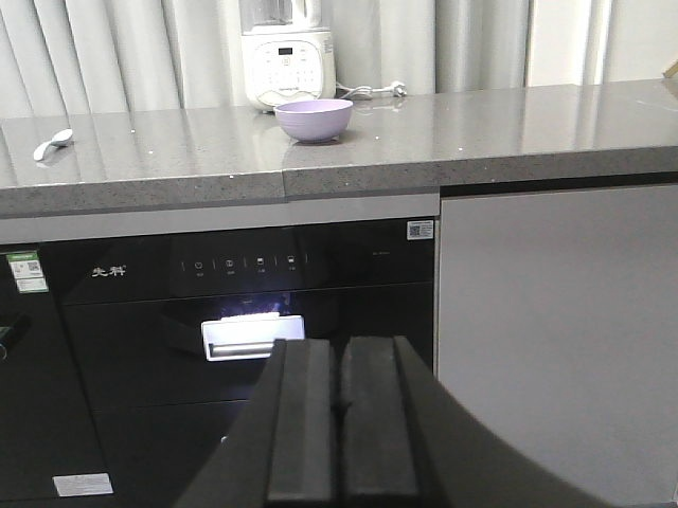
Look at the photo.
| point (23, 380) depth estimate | 87.6 centimeters |
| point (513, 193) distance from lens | 77.6 centimeters |
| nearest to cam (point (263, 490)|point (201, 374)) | point (263, 490) |
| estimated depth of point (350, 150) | 82.9 centimeters |
